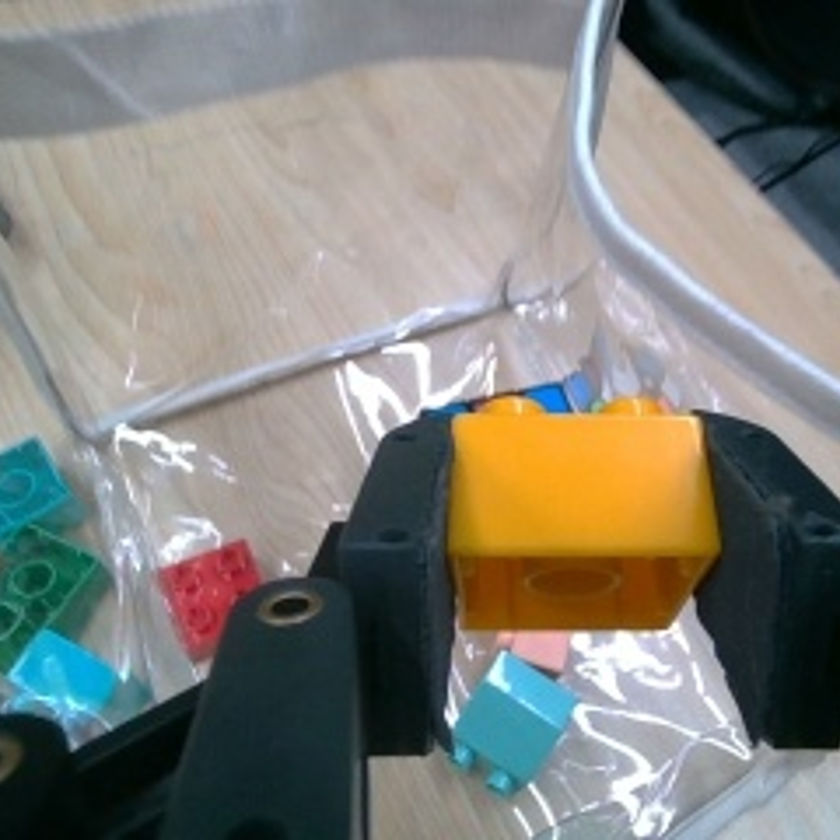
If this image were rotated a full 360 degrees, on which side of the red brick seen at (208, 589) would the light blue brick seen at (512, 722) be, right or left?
right
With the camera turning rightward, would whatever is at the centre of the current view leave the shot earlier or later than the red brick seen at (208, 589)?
later
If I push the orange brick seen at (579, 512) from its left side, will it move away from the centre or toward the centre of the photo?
away from the centre
